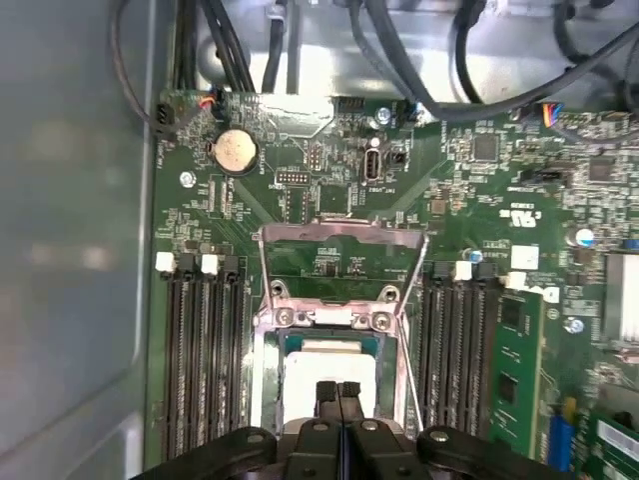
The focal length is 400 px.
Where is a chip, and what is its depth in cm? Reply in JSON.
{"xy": [484, 150], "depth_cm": 19.6}
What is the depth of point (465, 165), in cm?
19.6
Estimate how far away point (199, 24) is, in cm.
20.8
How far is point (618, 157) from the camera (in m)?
0.196
